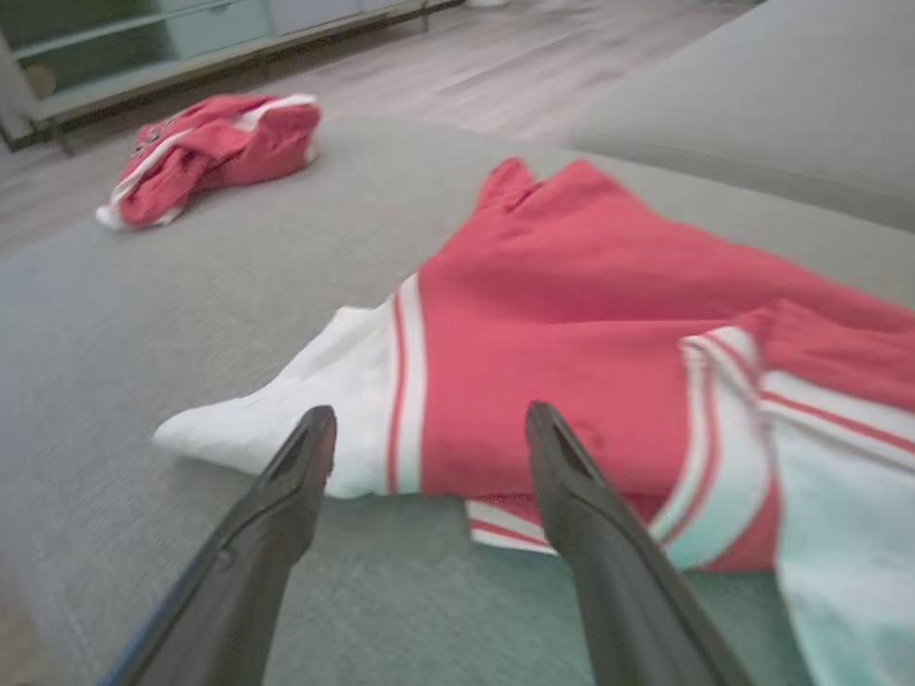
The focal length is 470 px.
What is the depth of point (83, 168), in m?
1.535
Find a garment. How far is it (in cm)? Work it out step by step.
Position in the image: (233, 141)
Edges: (186, 109), (218, 187)
Span in pixels = √((218 - 186)² + (187 - 109)²) = 84 px
True span ≈ 7.0 cm
Distance from the camera = focal length × true span / span in pixels = 470 × 7.0 / 84 = 39.2 cm
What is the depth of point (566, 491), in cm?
8.3
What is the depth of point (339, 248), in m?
0.302
